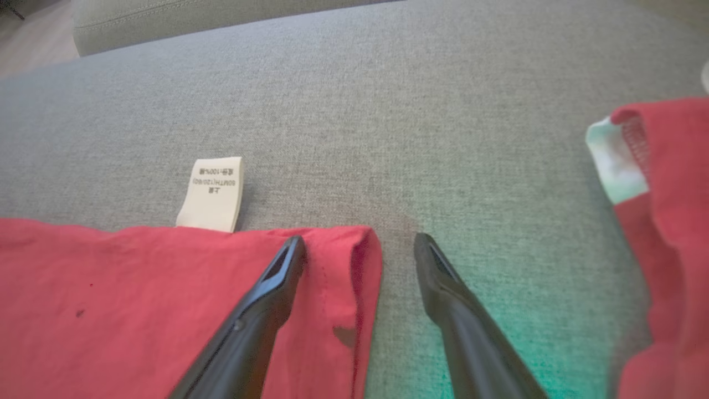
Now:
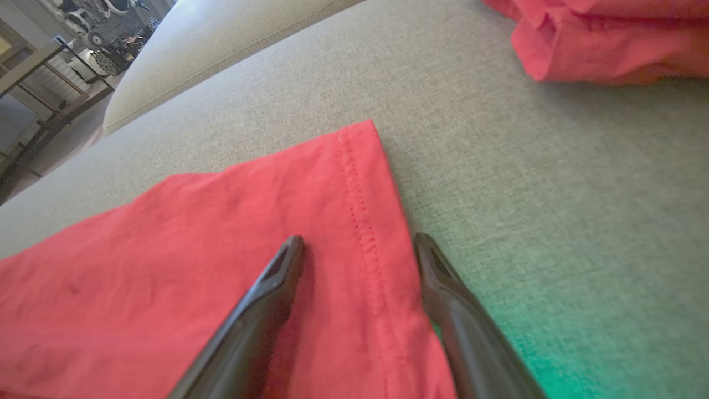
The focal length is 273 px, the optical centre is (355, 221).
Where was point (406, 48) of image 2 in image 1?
[459, 232]
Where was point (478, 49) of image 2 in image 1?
[566, 326]
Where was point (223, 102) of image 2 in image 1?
[173, 153]
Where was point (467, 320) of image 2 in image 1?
on the gripper
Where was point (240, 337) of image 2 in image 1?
on the gripper
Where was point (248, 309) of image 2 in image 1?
on the gripper
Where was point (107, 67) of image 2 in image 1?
out of view
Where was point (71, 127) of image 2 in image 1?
out of view
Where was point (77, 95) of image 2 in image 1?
out of view
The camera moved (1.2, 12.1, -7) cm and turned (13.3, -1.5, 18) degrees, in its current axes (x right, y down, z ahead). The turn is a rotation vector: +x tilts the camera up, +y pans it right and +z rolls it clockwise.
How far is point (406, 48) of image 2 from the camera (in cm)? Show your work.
Same point in image 1: (459, 232)
Lens distortion: small
Corrected for the turn = (459, 232) rotated by (-13.3, 1.5, -18) degrees = (478, 261)
Parallax in y = 261 - 48 = 213 px
Pixels from centre = 261 - 221 = 40 px
Depth = (focal length · move down - pixels from centre · move ahead) / parallax = (273 · 12.1 - 40 · (-7)) / 213 = (3303.3 - (-280)) / 213 = 3583.3 / 213 = 16.8 cm
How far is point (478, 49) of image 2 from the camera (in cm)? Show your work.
Same point in image 1: (566, 326)
Lens distortion: small
Corrected for the turn = (566, 326) rotated by (-13.3, 1.5, -18) degrees = (634, 325)
Parallax in y = 325 - 49 = 276 px
Pixels from centre = 325 - 221 = 104 px
Depth = (focal length · move down - pixels from centre · move ahead) / parallax = (273 · 12.1 - 104 · (-7)) / 276 = (3303.3 - (-728)) / 276 = 4031.3 / 276 = 14.6 cm
